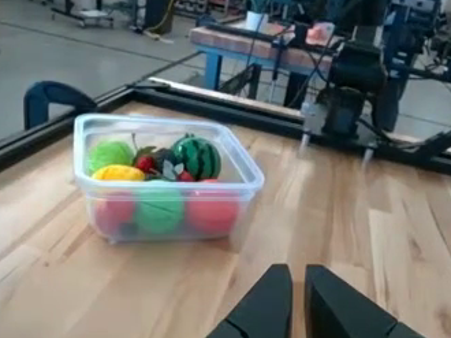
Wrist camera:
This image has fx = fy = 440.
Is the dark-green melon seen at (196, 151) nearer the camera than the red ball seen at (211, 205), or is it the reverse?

The red ball.

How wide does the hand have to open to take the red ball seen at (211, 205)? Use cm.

4.9 cm.

